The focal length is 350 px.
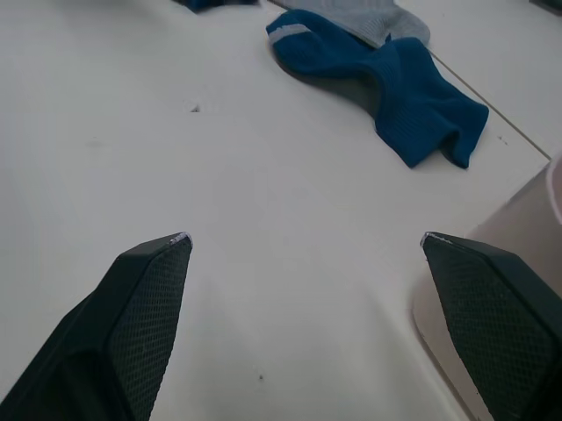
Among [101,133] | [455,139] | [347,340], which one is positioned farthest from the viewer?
[455,139]

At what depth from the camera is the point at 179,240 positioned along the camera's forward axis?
3.79 inches

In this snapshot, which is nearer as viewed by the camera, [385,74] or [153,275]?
[153,275]

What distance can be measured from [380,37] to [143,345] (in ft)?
1.105

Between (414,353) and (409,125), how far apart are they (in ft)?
0.513

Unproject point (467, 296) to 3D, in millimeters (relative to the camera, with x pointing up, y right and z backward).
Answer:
(-21, 44, -79)

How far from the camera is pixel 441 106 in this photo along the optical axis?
252mm

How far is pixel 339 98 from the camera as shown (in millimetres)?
268

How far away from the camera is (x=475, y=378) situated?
7.6 centimetres

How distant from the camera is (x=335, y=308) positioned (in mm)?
170

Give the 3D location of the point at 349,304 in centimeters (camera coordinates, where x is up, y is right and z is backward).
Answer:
(-4.8, 3.6, -17.2)

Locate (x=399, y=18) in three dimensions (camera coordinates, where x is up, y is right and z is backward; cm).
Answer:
(18.8, 11.8, -33.3)

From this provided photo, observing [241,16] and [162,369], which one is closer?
[162,369]

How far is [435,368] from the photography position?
0.161m

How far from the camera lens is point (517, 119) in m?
0.300

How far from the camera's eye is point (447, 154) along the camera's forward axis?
0.253m

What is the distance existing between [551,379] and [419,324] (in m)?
0.112

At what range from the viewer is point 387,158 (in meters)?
0.242

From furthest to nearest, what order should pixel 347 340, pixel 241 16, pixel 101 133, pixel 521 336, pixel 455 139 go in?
1. pixel 241 16
2. pixel 455 139
3. pixel 101 133
4. pixel 347 340
5. pixel 521 336

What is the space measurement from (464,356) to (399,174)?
170 millimetres

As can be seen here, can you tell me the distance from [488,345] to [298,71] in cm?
23.9

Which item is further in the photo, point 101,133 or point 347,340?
point 101,133

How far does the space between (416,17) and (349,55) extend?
115 millimetres
